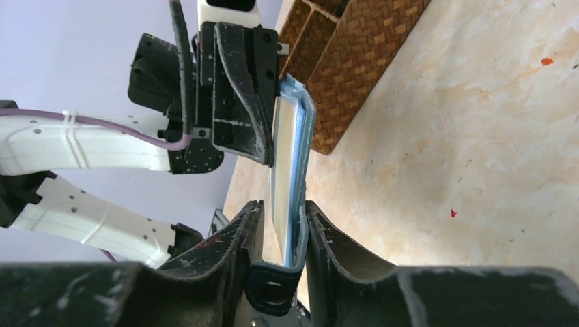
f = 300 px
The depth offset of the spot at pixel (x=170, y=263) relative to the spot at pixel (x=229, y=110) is -14.4 cm.
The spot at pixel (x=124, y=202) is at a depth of 74.5 cm.
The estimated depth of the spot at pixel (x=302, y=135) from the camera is 13.2 cm.
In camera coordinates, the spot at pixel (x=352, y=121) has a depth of 36.7 cm.
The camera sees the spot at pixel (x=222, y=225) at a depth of 74.0 cm.
